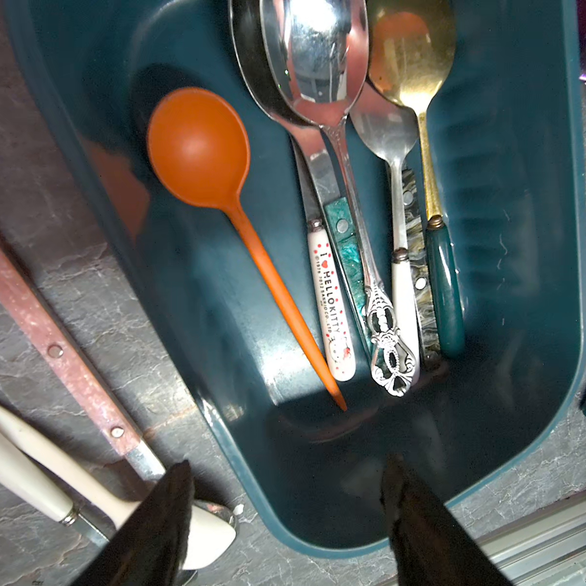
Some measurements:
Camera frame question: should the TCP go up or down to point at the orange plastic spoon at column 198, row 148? Up
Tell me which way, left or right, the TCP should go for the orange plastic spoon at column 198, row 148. Left
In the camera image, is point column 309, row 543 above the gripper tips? No
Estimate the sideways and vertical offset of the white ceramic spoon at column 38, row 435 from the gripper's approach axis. Left 11.9 cm / down 3.9 cm
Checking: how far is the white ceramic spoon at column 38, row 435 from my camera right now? About 15.5 cm
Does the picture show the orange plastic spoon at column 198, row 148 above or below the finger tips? Above
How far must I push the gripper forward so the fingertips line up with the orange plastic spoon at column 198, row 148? About 8.3 cm
